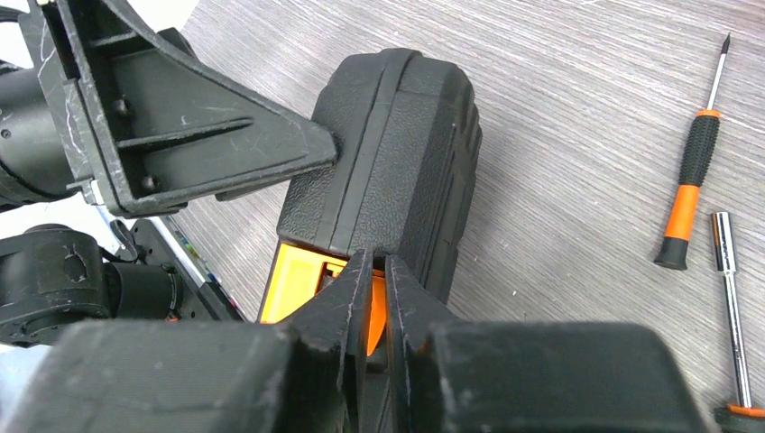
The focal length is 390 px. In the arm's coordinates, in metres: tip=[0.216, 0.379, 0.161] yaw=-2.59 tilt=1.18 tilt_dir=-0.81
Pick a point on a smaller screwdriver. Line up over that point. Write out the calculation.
Smaller screwdriver: pixel (702, 135)
Spot straight below the gripper: (376, 262)
Gap right in the picture: about 0.141 m
Gap up in the picture: about 0.081 m
Picture right, in the arm's axes = (cos(yaw), sin(yaw)) = (cos(-2.59), sin(-2.59)) = (-0.852, -0.524)
Picture up, in the arm's axes = (-sin(yaw), cos(yaw)) = (0.524, -0.852)
Move = gap right * picture right + gap up * picture up = 0.141 * (-0.852, -0.524) + 0.081 * (0.524, -0.852) = (-0.078, -0.143) m
Goal = tip + move = (0.216, 0.379) + (-0.078, -0.143) = (0.138, 0.236) m
Distance to move = sqrt((-0.078)^2 + (-0.143)^2) = 0.163 m
Lined up before moving (within 0.02 m)? 0.163 >= 0.02, so no
